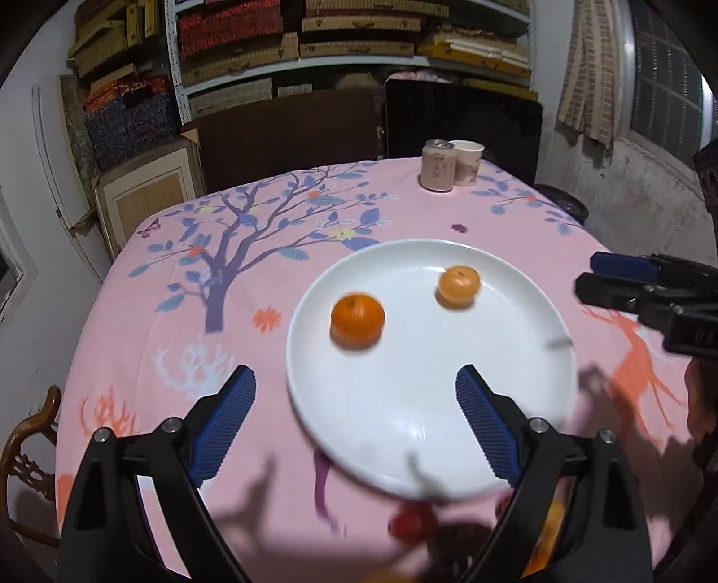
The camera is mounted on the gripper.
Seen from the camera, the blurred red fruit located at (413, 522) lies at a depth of 13 centimeters.
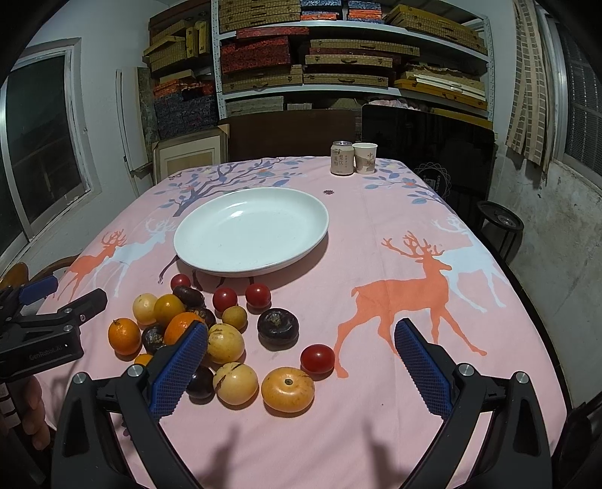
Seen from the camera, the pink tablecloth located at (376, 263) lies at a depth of 32 centimeters.
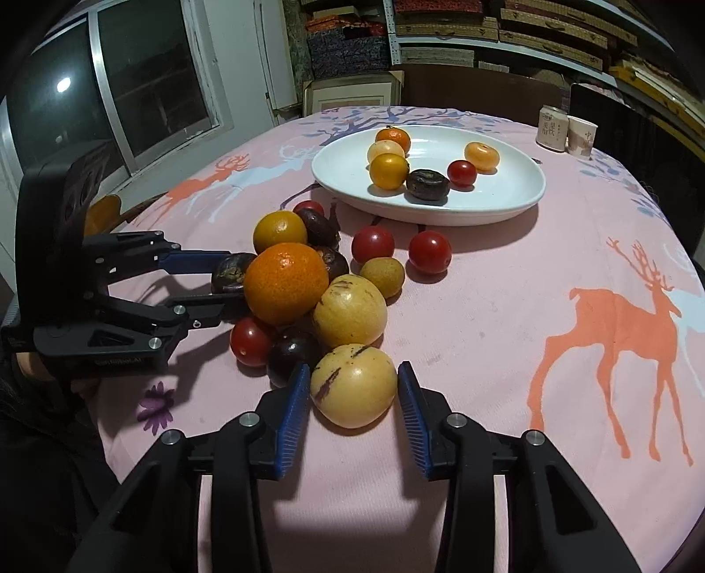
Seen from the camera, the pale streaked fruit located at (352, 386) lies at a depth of 11 centimeters.
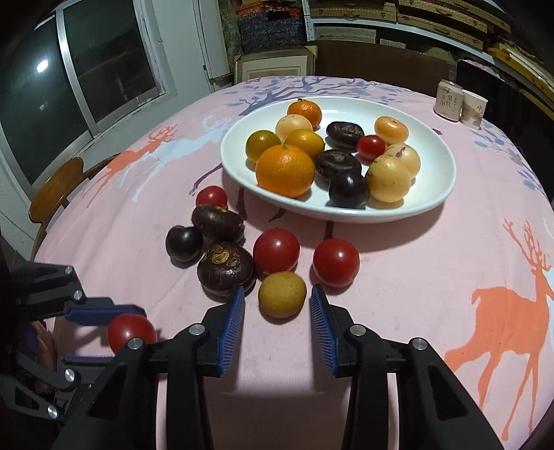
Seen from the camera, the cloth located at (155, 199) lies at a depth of 22 centimeters.
